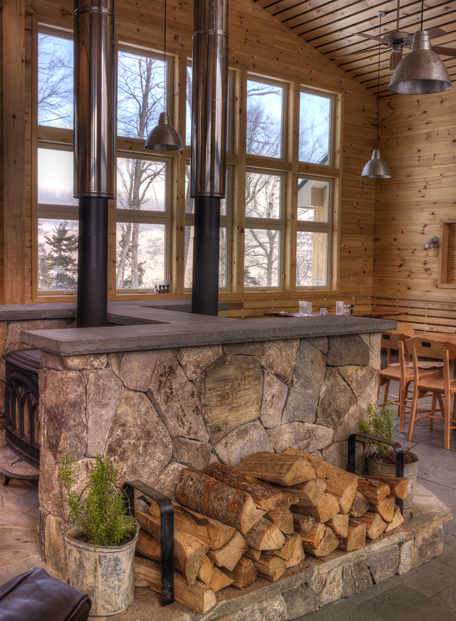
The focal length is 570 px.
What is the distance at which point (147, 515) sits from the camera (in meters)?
2.37

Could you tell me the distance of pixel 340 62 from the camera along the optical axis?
8852 millimetres

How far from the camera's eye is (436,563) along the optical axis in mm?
2914

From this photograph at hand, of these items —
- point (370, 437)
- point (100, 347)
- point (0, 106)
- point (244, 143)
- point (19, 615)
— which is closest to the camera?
point (19, 615)

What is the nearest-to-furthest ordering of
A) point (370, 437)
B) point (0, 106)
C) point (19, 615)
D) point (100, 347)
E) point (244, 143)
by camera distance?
1. point (19, 615)
2. point (100, 347)
3. point (370, 437)
4. point (0, 106)
5. point (244, 143)

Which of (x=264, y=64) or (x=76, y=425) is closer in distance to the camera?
(x=76, y=425)

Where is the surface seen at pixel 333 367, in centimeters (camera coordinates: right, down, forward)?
(59, 32, 316)

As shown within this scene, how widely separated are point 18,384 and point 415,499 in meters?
2.30

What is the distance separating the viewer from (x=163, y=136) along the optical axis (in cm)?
535

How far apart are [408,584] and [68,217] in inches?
210

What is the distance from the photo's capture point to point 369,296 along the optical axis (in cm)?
988

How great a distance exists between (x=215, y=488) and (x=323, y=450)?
98cm

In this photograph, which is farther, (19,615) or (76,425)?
(76,425)

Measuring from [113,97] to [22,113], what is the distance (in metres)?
3.40

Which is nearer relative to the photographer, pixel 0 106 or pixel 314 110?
pixel 0 106

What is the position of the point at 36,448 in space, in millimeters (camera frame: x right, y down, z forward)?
(-971, 701, 2875)

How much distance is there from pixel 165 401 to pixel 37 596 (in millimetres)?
1033

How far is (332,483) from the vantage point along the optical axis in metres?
2.64

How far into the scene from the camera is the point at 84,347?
87.4 inches

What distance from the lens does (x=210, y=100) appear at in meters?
3.65

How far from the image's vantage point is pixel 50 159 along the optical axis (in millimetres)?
6469

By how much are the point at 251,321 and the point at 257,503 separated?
1.01m

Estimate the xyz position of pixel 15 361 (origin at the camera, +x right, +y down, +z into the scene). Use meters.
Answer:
(-1.17, 0.28, 3.12)
